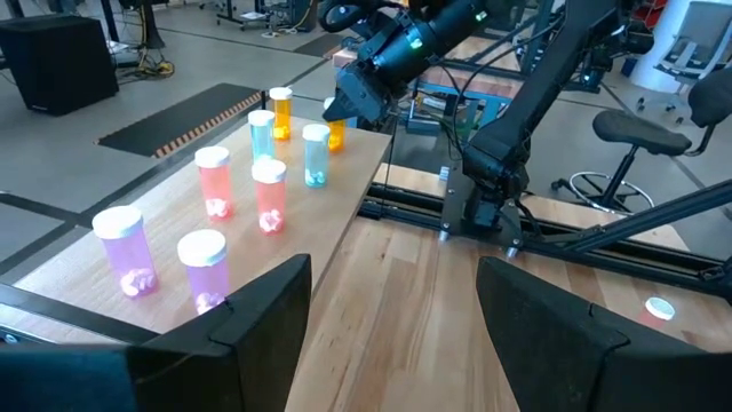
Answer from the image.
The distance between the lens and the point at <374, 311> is 46 centimetres.
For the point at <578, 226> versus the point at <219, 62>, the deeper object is the point at <219, 62>.
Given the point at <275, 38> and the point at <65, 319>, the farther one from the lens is the point at <275, 38>.
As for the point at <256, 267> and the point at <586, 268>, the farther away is the point at <586, 268>.
